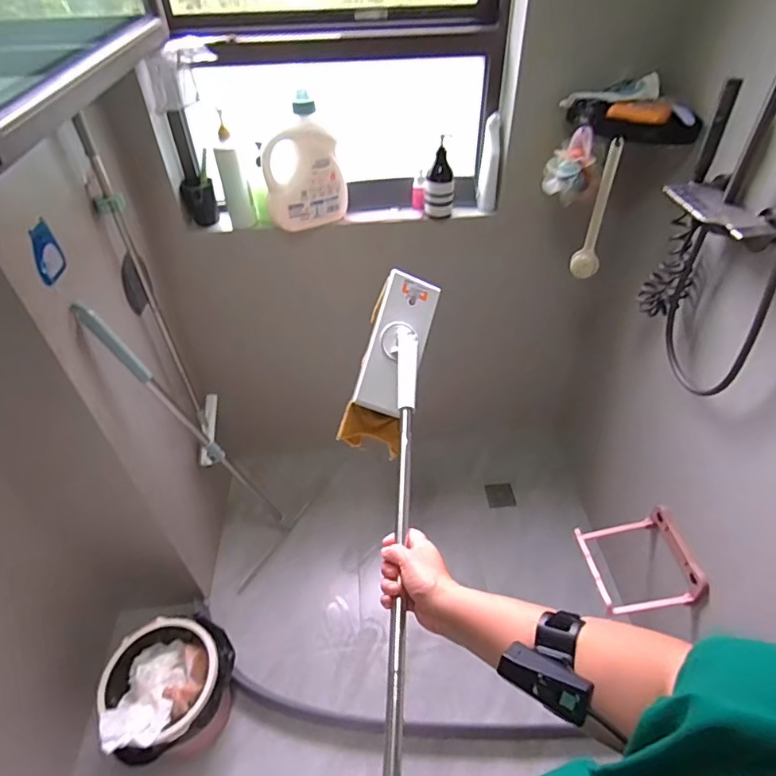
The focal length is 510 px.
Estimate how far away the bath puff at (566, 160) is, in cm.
119.7
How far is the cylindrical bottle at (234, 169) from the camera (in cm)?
128.0
